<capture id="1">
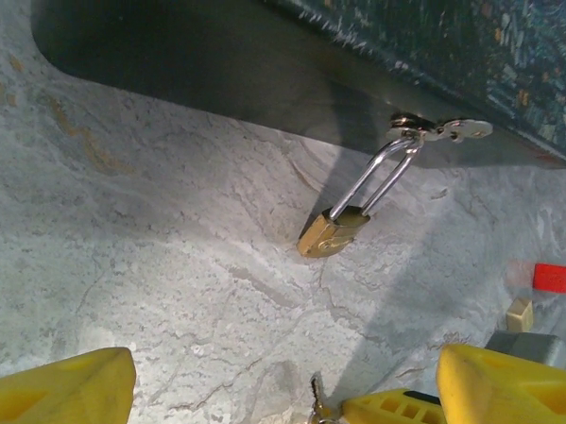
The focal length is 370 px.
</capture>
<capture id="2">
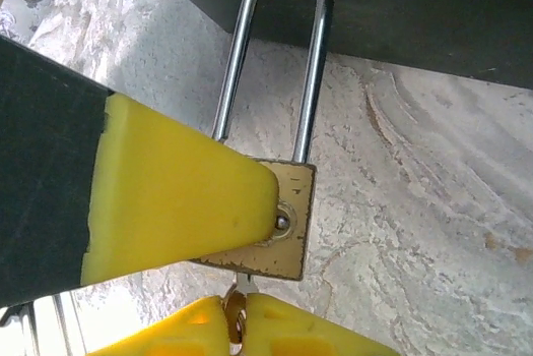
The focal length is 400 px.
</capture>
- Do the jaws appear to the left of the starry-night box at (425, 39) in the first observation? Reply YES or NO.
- YES
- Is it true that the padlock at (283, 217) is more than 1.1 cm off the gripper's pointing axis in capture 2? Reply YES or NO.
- YES
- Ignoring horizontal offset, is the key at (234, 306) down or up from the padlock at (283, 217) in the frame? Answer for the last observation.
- Down
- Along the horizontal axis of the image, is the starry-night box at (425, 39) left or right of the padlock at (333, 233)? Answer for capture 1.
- Right
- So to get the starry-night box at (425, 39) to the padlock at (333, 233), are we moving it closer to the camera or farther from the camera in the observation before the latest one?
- Farther
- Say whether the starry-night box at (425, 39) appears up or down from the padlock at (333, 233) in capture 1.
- Up
